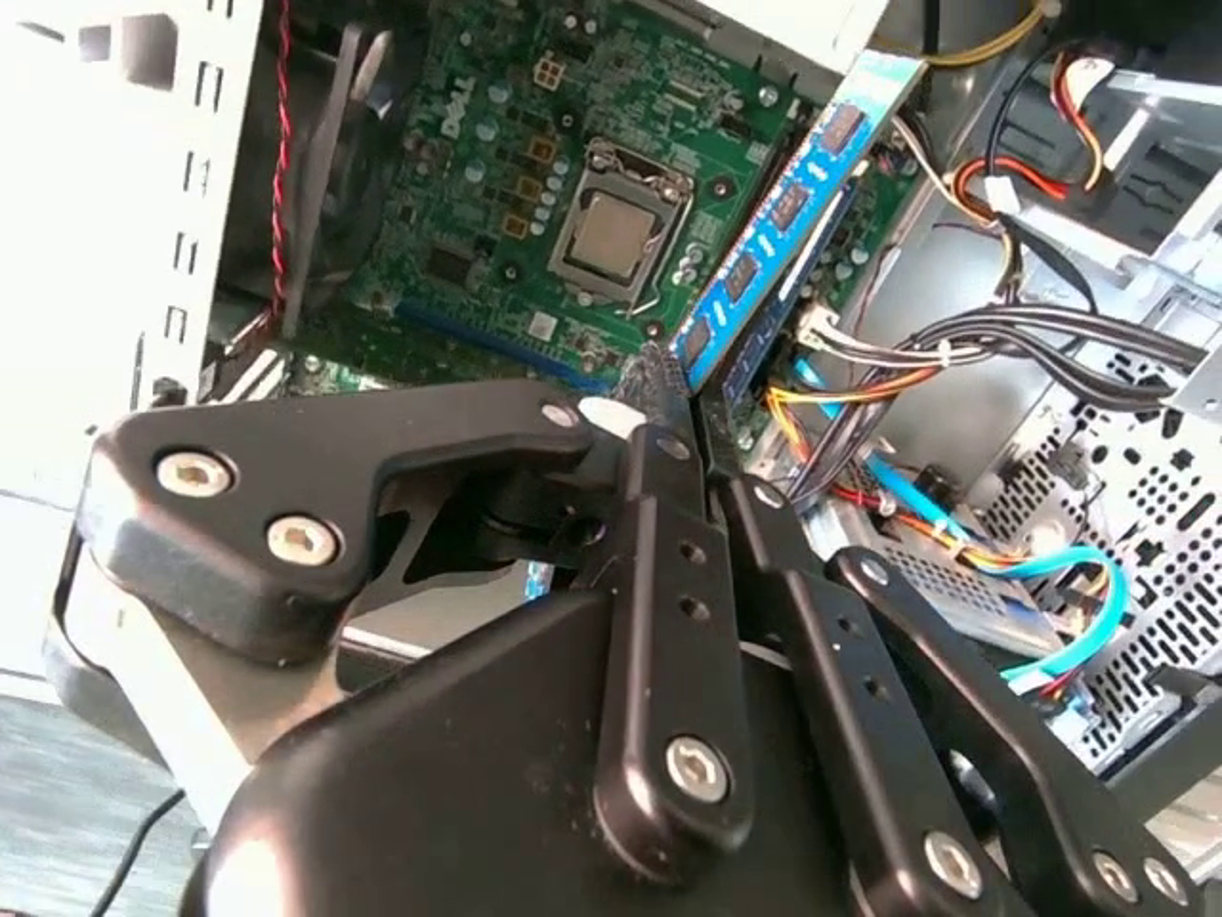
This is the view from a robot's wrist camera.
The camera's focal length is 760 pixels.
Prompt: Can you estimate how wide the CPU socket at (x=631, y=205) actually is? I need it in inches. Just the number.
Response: 1.9

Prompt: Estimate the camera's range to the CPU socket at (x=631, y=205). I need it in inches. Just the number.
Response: 13.3

